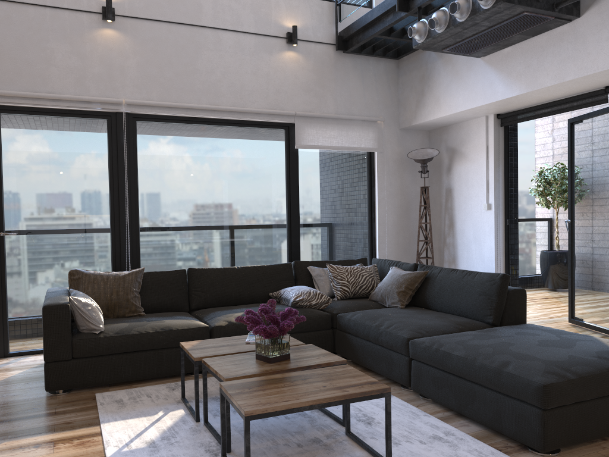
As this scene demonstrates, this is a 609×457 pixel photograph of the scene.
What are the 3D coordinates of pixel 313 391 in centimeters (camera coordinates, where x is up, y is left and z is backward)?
(-65, -4, -223)

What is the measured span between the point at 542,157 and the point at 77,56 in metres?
6.95

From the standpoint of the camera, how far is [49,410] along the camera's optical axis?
3.07 m

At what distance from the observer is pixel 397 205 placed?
579 centimetres

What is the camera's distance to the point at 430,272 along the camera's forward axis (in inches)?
166

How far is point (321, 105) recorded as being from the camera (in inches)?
212

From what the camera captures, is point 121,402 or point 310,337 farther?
point 310,337

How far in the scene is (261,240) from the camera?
206 inches

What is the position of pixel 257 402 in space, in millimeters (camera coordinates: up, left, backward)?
(-661, 188, -2101)

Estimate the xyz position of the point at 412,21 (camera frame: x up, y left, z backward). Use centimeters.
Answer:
(191, -96, -470)

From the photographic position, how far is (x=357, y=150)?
555 cm

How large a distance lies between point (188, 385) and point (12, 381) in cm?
129

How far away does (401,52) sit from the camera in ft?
18.4

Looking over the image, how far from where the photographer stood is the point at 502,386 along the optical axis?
252 cm

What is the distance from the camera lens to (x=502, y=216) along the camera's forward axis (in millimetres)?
5112

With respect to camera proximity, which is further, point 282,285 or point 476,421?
point 282,285

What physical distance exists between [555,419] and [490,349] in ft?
1.71

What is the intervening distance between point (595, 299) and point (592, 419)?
2.91 meters

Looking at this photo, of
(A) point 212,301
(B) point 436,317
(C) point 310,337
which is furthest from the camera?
(A) point 212,301

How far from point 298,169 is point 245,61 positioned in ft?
3.82

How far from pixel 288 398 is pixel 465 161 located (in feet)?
13.0

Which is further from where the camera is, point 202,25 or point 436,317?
point 202,25

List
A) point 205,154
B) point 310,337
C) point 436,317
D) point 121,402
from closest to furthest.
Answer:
point 121,402 → point 436,317 → point 310,337 → point 205,154
